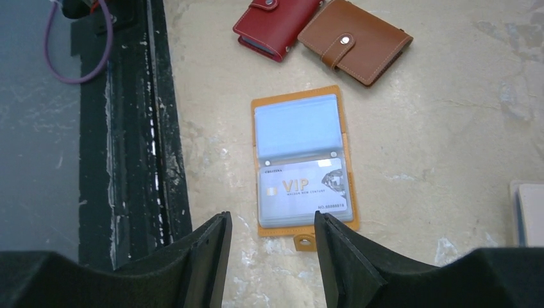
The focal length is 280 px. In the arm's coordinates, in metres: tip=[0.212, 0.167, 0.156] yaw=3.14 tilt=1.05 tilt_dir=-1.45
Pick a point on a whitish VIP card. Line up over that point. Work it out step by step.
Whitish VIP card: pixel (301, 186)
Where the gripper would land: (299, 233)
Offset right in the image ≈ 0.000 m
Offset up in the image ≈ 0.048 m
Image right, in the arm's axes = (cos(yaw), sin(yaw)) = (cos(3.14), sin(3.14)) = (-1.000, 0.002)
Image up, in the arm's axes = (-sin(yaw), cos(yaw)) = (-0.002, -1.000)
Move = offset right × image right + offset up × image up = 0.000 × (-1.000, 0.002) + 0.048 × (-0.002, -1.000) = (0.000, -0.048) m
Target = tip + move = (0.212, 0.167) + (0.000, -0.048) = (0.212, 0.119) m
Distance to move = √(0.000² + (-0.048)²) = 0.048 m
Lined up before moving (within 0.02 m)? 0.048 ≥ 0.02, so no
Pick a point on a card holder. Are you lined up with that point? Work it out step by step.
Card holder: pixel (303, 162)
Where the gripper would land: (299, 233)
Offset right in the image ≈ 0.003 m
Offset up in the image ≈ 0.075 m
Image right, in the arm's axes = (cos(yaw), sin(yaw)) = (cos(3.14), sin(3.14)) = (-1.000, 0.002)
Image up, in the arm's axes = (-sin(yaw), cos(yaw)) = (-0.002, -1.000)
Move = offset right × image right + offset up × image up = 0.003 × (-1.000, 0.002) + 0.075 × (-0.002, -1.000) = (-0.003, -0.075) m
Target = tip + move = (0.212, 0.167) + (-0.003, -0.075) = (0.209, 0.092) m
Distance to move = √((-0.003)² + (-0.075)²) = 0.075 m
Lined up (within 0.02 m)? 0.075 ≥ 0.02, so no
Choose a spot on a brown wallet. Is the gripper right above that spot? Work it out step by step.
Brown wallet: pixel (359, 44)
Where the gripper would land: (299, 233)
Offset right in the image ≈ 0.073 m
Offset up in the image ≈ 0.199 m
Image right, in the arm's axes = (cos(yaw), sin(yaw)) = (cos(3.14), sin(3.14)) = (-1.000, 0.002)
Image up, in the arm's axes = (-sin(yaw), cos(yaw)) = (-0.002, -1.000)
Move = offset right × image right + offset up × image up = 0.073 × (-1.000, 0.002) + 0.199 × (-0.002, -1.000) = (-0.073, -0.199) m
Target = tip + move = (0.212, 0.167) + (-0.073, -0.199) = (0.139, -0.032) m
Distance to move = √((-0.073)² + (-0.199)²) = 0.212 m
Lined up (within 0.02 m)? 0.212 ≥ 0.02, so no
